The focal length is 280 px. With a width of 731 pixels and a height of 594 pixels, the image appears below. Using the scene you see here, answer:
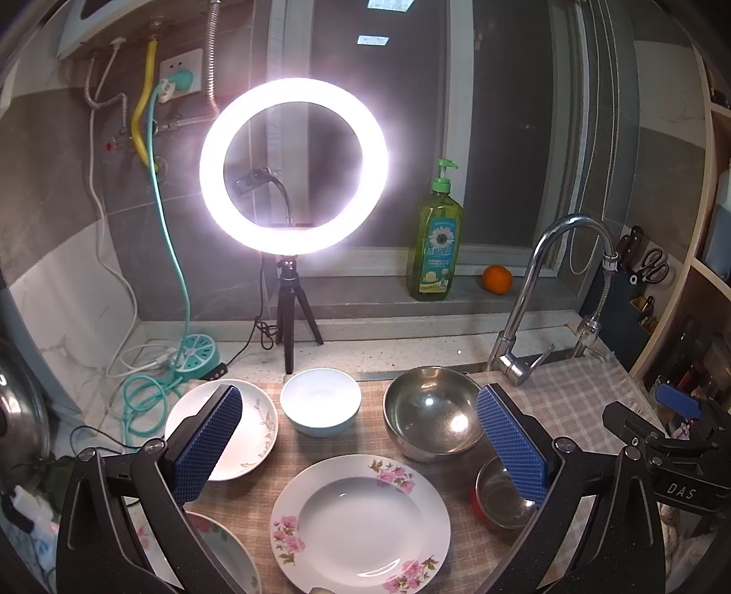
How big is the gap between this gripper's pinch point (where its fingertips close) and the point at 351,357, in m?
0.43

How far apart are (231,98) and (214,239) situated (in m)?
0.26

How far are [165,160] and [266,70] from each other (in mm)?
245

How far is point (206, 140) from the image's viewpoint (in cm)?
27.5

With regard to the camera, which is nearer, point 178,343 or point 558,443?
point 558,443

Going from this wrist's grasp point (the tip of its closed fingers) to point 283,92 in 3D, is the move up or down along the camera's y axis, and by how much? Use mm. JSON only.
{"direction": "up", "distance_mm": 293}

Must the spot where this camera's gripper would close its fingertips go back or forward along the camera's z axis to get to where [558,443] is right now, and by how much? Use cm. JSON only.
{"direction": "back", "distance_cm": 6.6}

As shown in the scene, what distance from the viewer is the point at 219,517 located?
0.24 metres

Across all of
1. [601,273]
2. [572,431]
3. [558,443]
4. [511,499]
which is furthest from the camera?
[601,273]

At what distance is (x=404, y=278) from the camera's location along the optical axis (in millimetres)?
656

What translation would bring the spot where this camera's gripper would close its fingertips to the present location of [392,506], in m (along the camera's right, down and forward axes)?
(0.039, 0.210, 0.144)

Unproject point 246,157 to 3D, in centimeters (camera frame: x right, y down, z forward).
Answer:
(-18.4, -23.6, 38.4)

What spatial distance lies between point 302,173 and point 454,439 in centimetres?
54.6

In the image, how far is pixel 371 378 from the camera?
50.7 centimetres

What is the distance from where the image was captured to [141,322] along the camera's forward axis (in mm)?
531

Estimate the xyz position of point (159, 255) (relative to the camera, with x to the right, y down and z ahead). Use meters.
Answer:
(-0.411, -0.098, 0.461)

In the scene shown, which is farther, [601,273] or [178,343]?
[601,273]

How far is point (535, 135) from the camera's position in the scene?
1.731 feet

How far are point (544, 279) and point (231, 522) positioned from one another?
0.89 metres

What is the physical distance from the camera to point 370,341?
596 millimetres

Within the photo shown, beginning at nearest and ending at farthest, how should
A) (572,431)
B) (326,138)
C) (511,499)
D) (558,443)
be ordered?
(558,443) < (511,499) < (572,431) < (326,138)

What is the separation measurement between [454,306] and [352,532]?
47.6 cm

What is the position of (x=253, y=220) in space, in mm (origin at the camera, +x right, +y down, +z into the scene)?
(-157, -121, 378)

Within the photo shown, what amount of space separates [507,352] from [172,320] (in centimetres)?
71.1

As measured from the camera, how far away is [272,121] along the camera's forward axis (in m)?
0.45

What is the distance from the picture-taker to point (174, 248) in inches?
18.05

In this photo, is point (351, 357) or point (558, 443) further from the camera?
point (351, 357)
